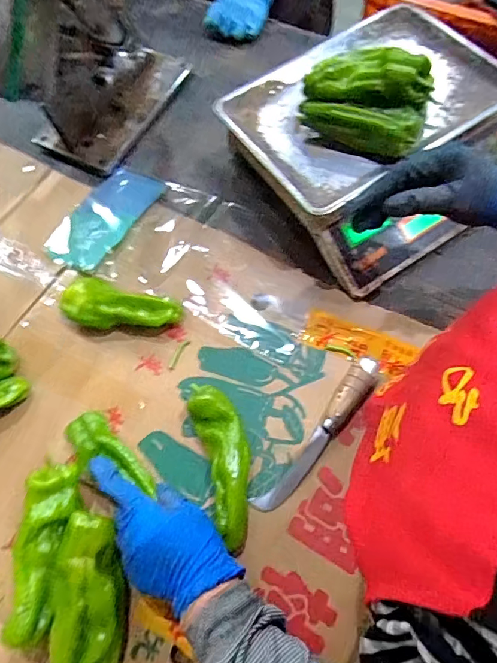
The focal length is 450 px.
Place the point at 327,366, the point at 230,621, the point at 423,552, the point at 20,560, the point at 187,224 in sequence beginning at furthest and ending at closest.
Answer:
the point at 187,224 → the point at 327,366 → the point at 20,560 → the point at 230,621 → the point at 423,552

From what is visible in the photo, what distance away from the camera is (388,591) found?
0.23 metres

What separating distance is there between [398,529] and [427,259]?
410 mm

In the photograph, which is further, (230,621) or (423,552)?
(230,621)

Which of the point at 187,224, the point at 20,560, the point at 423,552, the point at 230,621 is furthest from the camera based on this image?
the point at 187,224

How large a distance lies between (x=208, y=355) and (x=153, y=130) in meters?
0.39

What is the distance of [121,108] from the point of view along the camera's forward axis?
0.70 m

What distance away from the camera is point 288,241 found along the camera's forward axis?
24.33 inches

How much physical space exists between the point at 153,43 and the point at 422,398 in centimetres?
80.5

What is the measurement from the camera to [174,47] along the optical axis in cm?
79.2

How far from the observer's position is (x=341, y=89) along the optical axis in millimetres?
518

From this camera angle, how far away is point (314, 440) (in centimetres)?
49.2

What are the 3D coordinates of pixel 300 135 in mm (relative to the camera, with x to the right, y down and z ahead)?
(66, -251, 569)

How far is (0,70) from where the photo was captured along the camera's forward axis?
53.5 centimetres

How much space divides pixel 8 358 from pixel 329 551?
421 millimetres

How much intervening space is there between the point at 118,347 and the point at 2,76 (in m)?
0.35

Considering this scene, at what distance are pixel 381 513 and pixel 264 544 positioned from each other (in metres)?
0.24

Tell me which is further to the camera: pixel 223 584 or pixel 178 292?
pixel 178 292

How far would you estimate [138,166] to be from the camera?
2.283 ft

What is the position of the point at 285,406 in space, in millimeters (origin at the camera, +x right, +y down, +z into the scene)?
(42, 86, 519)

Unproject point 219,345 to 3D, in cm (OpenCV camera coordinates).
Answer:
(-3.5, 1.6, 55.4)

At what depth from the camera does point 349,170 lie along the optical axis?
53.6 centimetres

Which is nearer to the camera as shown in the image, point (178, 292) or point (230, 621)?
point (230, 621)
